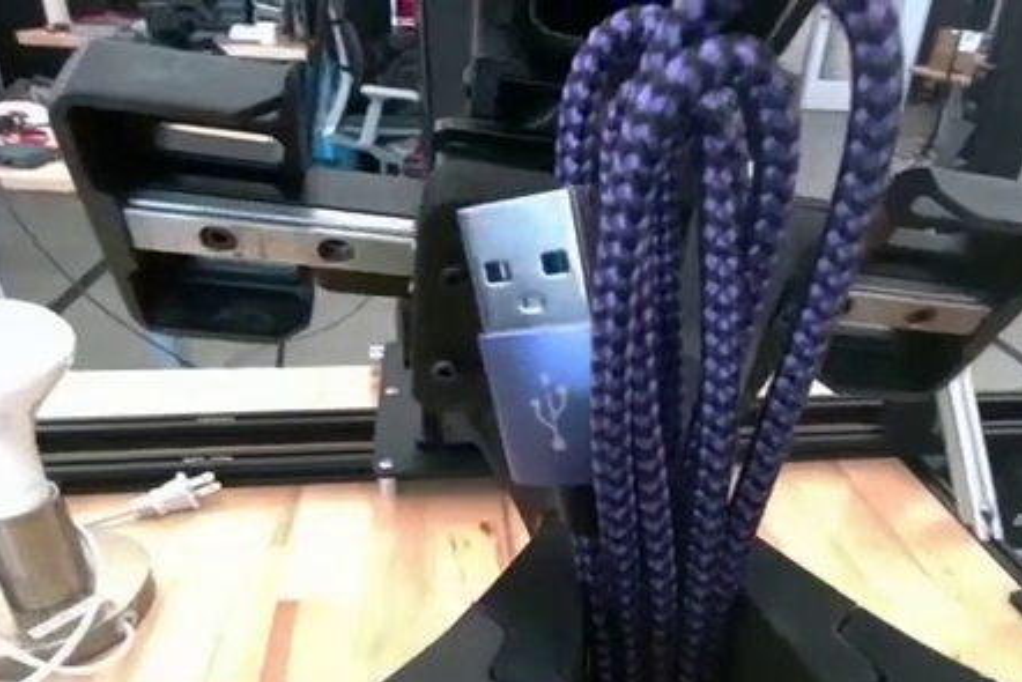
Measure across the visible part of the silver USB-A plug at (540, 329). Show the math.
Actual size ≈ 3.3 cm
Edge pixels: (518, 197), (567, 484)
Apparent size = sqrt((567 - 518)^2 + (484 - 197)^2) = 291 px
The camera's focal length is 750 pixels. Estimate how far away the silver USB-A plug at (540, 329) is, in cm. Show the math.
Depth = focal length * actual size / apparent size = 750 * 3.3 / 291 = 8.5 cm
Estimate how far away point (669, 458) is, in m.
0.08
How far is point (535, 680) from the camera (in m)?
0.06
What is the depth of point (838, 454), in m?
0.63
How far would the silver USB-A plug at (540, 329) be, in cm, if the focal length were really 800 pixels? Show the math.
Depth = focal length * actual size / apparent size = 800 * 3.3 / 291 = 9.1 cm
